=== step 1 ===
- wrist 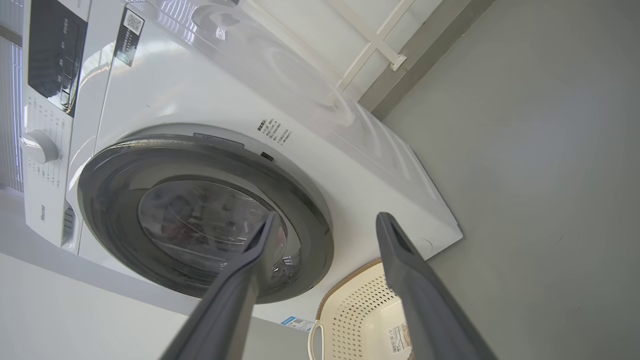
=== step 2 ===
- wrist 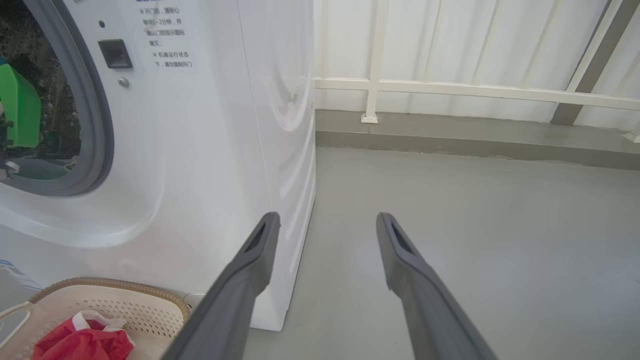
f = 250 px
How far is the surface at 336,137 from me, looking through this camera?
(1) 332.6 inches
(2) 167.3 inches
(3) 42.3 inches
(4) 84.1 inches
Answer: 3
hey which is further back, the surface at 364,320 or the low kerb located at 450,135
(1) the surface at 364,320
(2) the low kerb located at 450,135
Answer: 2
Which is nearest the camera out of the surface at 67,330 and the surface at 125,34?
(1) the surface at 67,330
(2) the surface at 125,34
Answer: 2
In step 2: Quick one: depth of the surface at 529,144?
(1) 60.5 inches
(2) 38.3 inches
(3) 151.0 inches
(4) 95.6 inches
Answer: 2
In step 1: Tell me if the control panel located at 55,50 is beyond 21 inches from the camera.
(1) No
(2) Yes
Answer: 1
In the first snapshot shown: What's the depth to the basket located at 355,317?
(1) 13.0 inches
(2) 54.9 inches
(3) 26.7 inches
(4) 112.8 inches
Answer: 3
